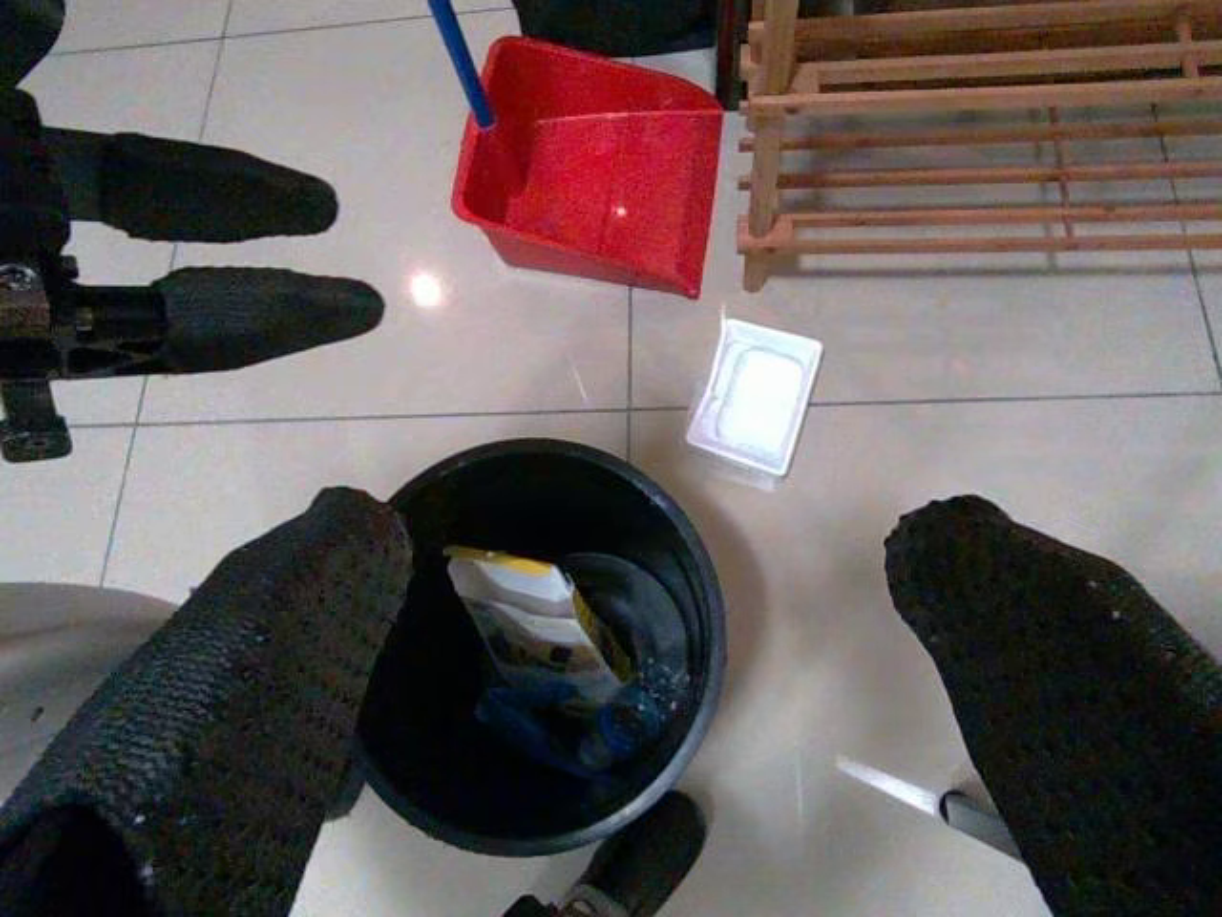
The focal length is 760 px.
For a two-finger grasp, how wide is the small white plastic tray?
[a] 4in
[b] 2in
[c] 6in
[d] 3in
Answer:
[a]
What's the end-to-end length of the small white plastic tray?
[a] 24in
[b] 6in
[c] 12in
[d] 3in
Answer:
[b]
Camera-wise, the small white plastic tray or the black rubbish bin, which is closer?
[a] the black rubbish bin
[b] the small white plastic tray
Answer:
[a]
